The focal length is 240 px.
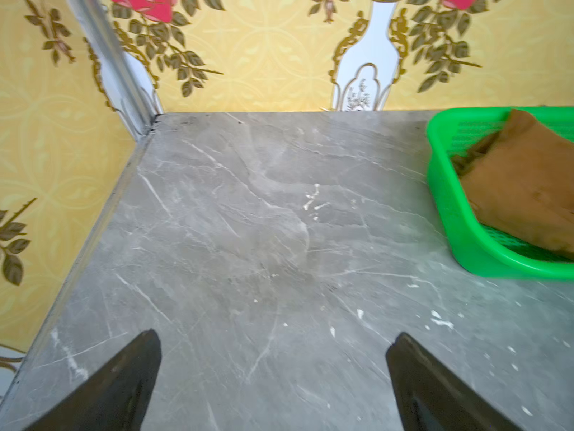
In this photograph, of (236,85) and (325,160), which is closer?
(325,160)

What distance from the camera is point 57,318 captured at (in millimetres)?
315

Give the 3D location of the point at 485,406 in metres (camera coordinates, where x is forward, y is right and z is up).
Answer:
(0.070, 0.053, -0.048)

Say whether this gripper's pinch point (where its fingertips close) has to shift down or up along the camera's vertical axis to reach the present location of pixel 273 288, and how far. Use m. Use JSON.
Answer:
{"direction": "down", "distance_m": 0.048}

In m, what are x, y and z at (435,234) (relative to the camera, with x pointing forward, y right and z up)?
(0.395, 0.230, -0.027)

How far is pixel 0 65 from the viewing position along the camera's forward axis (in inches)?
11.43

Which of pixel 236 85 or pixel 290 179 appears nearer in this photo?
pixel 290 179

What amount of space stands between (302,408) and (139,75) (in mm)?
664

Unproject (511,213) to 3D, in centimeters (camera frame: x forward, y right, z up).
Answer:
(35.2, 30.4, 0.3)

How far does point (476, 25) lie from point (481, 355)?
528mm

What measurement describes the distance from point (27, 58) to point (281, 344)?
20.80 inches

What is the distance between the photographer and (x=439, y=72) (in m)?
0.529

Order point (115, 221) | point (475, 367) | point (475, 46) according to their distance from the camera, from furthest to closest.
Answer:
point (475, 46) → point (115, 221) → point (475, 367)

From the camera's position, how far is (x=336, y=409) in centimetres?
27.3

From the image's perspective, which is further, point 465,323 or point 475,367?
point 465,323

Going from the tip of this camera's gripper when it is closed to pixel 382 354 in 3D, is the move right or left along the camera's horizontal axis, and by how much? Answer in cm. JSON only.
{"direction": "right", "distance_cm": 12.0}

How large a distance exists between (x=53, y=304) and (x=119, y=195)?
19.5cm

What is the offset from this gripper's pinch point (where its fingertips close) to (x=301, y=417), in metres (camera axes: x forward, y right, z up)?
(0.172, 0.021, -0.156)

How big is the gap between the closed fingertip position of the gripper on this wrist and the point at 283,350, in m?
0.233

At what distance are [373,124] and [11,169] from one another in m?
0.638

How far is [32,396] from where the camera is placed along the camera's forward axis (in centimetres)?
26.8

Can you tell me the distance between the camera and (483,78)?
54.1 centimetres

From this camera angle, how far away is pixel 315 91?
0.557m

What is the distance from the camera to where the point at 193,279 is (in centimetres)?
34.6

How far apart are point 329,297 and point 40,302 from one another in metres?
0.444

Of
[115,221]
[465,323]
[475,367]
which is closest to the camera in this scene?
[475,367]

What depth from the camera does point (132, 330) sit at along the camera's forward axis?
1.016 feet
